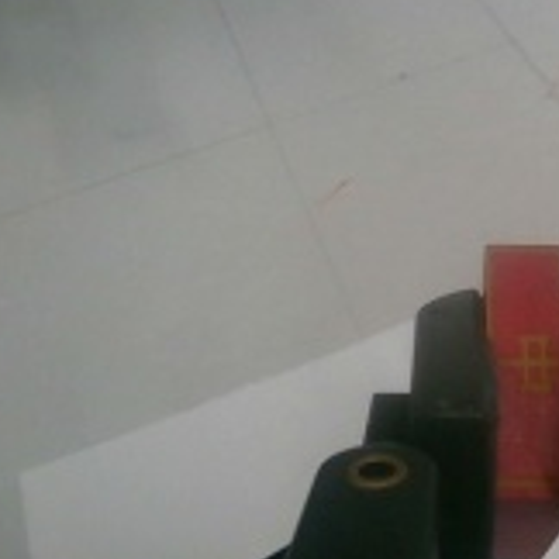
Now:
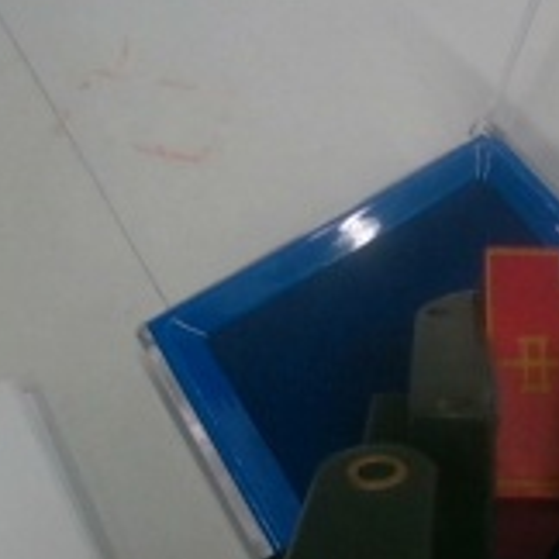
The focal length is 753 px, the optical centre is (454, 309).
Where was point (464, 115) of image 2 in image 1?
out of view
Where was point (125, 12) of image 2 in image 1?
out of view
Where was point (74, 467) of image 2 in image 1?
out of view
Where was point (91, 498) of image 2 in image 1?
out of view
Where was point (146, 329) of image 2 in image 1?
out of view
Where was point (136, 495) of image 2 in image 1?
out of view
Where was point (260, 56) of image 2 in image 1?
out of view
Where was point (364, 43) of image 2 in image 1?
out of view
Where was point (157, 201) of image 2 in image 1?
out of view
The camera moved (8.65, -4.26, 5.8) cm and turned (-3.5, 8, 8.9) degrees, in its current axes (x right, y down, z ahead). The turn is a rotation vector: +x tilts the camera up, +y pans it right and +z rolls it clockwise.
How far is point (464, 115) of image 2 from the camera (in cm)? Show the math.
Same point in image 1: out of view, so can't triangulate
Estimated depth ~ 18.9 cm
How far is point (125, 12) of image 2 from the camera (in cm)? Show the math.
Same point in image 1: out of view, so can't triangulate
Estimated depth ~ 21.3 cm
